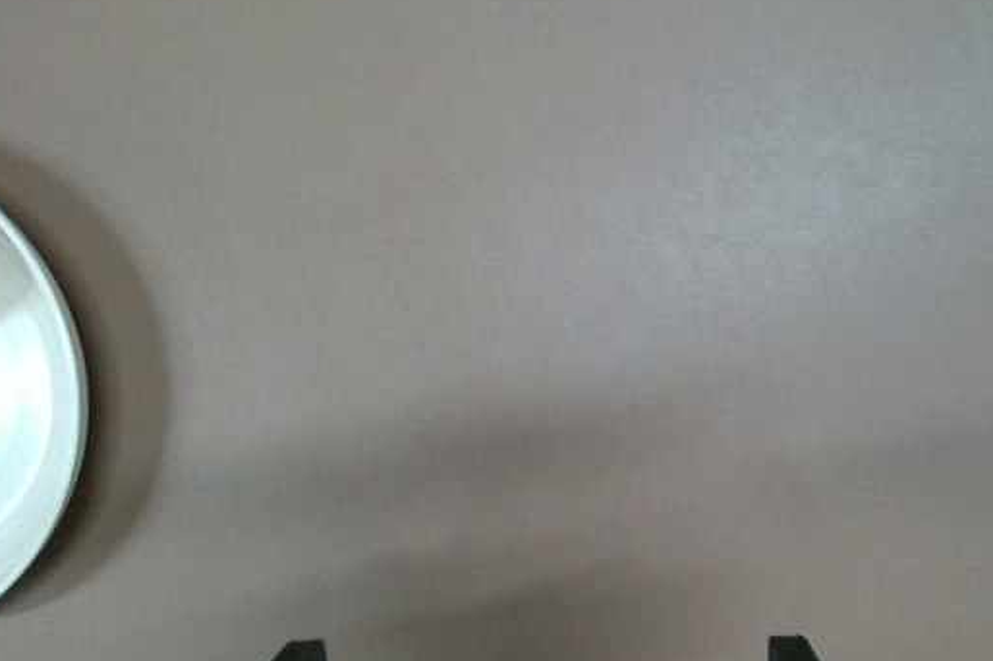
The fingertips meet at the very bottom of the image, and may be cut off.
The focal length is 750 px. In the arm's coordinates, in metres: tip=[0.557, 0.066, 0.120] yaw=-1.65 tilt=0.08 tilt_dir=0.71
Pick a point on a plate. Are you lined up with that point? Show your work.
Plate: at (29, 362)
Spot straight below the gripper: (585, 513)
Gap right in the image ~ -0.203 m
Gap up in the image ~ 0.061 m
Image right, in the arm's axes = (cos(yaw), sin(yaw)) = (cos(-1.65), sin(-1.65)) = (-0.079, -0.997)
Image up, in the arm's axes = (-sin(yaw), cos(yaw)) = (0.997, -0.079)
Move = gap right * image right + gap up * image up = -0.203 * (-0.079, -0.997) + 0.061 * (0.997, -0.079) = (0.077, 0.198) m
Goal = tip + move = (0.557, 0.066) + (0.077, 0.198) = (0.634, 0.264) m
Length of the move = sqrt(0.077**2 + 0.198**2) = 0.212 m
Lined up (within 0.02 m)? 0.212 >= 0.02, so no
